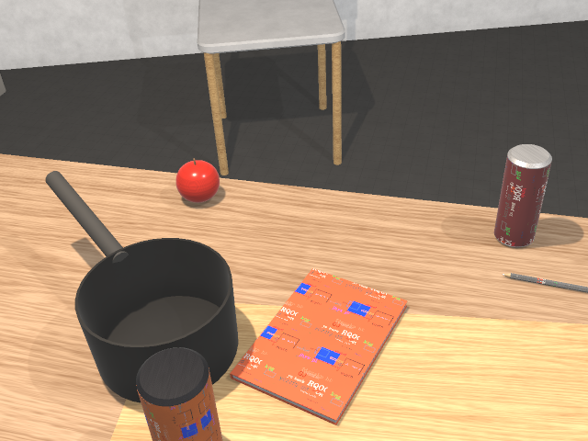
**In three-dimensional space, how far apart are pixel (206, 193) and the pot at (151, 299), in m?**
0.203

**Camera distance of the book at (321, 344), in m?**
0.776

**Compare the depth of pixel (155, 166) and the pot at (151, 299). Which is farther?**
pixel (155, 166)

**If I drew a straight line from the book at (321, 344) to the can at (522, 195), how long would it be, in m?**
0.317

